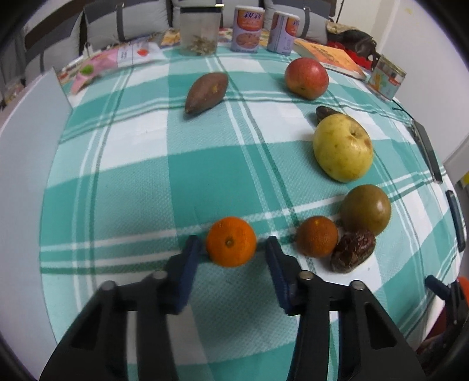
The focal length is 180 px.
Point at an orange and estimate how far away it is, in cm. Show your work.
Position in the image: (232, 241)
Endpoints: (220, 219), (241, 264)
Apparent size = sqrt((241 - 220)^2 + (264 - 219)^2) = 50 px
True size: about 3.1 cm
Depth = focal length * true size / apparent size = 180 * 3.1 / 50 = 11.2 cm
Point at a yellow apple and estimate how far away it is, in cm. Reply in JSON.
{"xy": [342, 147], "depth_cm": 13.2}
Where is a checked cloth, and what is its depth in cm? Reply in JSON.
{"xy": [142, 176], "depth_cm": 14.7}
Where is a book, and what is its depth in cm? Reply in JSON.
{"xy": [333, 58], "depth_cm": 34.0}
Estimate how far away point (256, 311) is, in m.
0.105
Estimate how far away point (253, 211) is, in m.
0.140
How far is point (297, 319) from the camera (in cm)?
10.2
